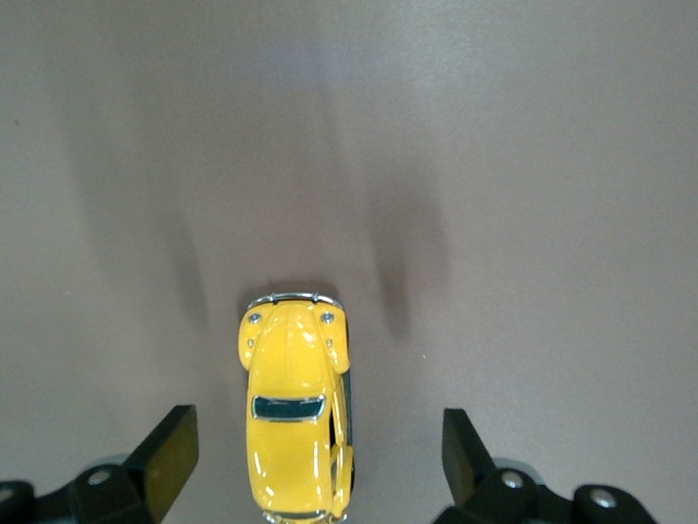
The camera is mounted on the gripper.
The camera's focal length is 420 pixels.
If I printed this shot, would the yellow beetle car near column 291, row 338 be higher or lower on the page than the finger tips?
higher
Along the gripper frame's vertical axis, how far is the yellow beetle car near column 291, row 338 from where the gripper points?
29 millimeters up
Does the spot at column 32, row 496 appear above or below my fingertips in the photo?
below
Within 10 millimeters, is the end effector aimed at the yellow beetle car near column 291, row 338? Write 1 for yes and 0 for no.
0
